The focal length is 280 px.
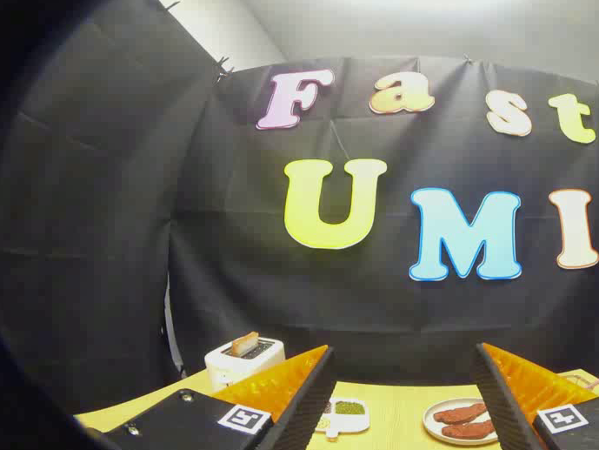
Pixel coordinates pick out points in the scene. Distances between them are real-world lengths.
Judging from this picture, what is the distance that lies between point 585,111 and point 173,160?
5.210 ft

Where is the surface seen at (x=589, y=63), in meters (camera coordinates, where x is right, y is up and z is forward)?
(1.721, 1.372, 0.834)

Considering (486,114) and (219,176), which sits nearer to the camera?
(486,114)

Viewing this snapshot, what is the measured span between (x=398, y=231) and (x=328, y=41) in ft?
5.71

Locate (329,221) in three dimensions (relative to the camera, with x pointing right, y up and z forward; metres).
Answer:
(0.087, 0.011, 0.816)

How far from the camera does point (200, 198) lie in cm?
98.3

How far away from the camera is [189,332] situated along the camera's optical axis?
91.6 cm

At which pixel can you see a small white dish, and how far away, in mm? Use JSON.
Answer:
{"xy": [345, 413], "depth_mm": 479}

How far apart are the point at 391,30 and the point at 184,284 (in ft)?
6.38

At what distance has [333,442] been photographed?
0.38 metres

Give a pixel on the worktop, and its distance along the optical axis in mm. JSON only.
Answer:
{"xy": [401, 418], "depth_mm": 441}

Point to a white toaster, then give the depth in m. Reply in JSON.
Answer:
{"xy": [243, 359], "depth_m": 0.524}

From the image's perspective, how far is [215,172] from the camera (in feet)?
3.23

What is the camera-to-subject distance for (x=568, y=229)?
0.56m

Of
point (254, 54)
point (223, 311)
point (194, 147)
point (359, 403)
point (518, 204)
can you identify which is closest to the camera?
point (359, 403)

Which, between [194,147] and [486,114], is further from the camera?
[194,147]

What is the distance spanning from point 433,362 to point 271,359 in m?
0.44

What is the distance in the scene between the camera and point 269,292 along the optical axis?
0.83 m

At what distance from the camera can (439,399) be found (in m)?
0.49

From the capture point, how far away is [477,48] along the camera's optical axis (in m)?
1.25
